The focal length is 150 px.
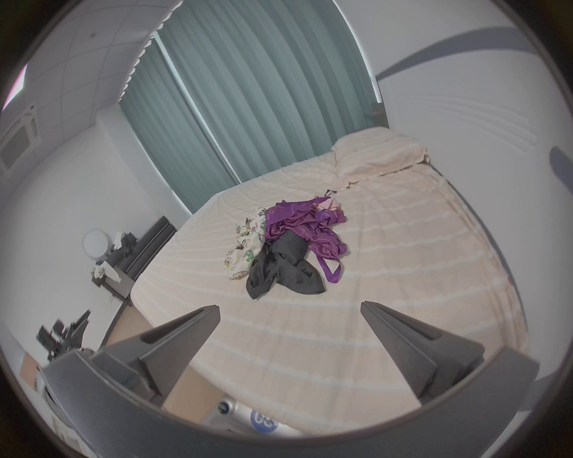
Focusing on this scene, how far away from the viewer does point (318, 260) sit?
42.1 cm

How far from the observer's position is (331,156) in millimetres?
1004

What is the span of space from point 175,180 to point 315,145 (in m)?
2.459

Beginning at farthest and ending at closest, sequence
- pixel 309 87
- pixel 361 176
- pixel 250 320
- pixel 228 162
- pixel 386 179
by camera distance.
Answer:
1. pixel 228 162
2. pixel 309 87
3. pixel 361 176
4. pixel 386 179
5. pixel 250 320

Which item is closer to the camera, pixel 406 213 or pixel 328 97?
pixel 406 213

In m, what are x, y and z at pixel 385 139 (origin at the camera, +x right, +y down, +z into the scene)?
(0.521, -0.470, 0.652)

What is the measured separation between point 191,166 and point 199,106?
945mm

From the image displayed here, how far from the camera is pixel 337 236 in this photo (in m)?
0.448

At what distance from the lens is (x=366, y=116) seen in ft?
3.792

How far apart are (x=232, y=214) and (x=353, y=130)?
1.374 m

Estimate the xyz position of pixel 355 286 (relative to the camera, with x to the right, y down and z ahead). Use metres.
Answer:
(0.160, 0.131, 0.324)

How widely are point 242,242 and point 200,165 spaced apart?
6.839 ft

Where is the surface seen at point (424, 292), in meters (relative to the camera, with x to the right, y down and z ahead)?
(0.282, 0.128, 0.237)

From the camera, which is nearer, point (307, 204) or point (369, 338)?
point (369, 338)

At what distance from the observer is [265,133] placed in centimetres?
148.8

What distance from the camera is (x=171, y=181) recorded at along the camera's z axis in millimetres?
2394

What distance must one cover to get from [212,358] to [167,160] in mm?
2922

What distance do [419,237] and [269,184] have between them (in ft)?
3.347

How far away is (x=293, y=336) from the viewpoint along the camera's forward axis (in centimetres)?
29.9

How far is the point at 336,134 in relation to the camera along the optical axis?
1.329 metres

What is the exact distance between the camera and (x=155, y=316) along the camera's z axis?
1.782 ft

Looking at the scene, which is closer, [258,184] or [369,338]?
[369,338]

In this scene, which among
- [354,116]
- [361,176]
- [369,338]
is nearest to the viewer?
[369,338]
